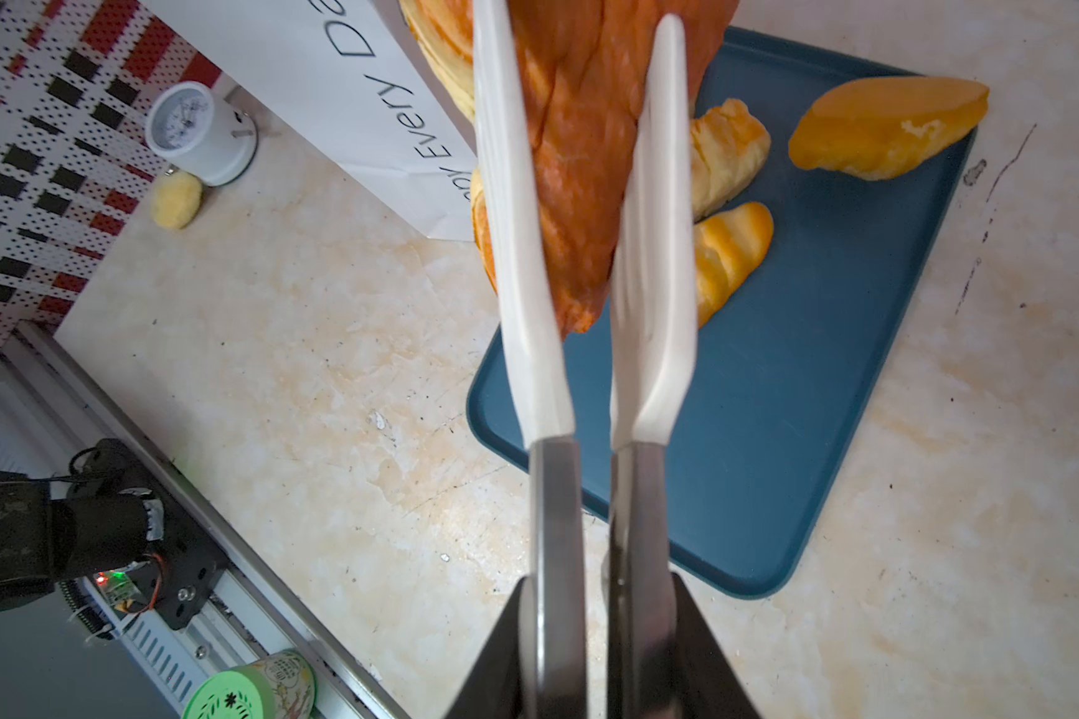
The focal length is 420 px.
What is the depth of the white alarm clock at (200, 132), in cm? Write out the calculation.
True span ≈ 7.7 cm
Opposite edges: (179, 167), (222, 99)
Span in the image = √((222 - 179)² + (167 - 99)²) = 80 px
Depth = focal length · true span / span in the image = 420 · 7.7 / 80 = 40.4 cm
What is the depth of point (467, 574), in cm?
33.5
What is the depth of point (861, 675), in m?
0.271
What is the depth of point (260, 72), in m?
0.214
